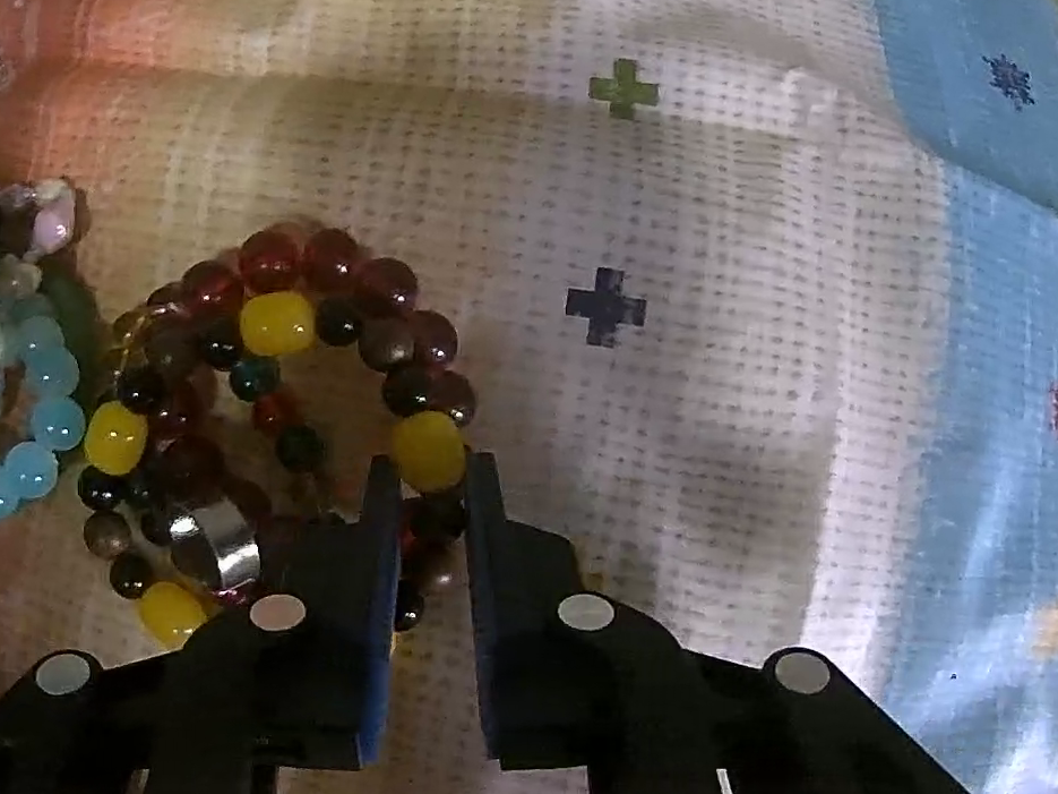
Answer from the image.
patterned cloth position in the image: [725, 142]
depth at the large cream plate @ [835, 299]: no large cream plate in this image
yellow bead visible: yes
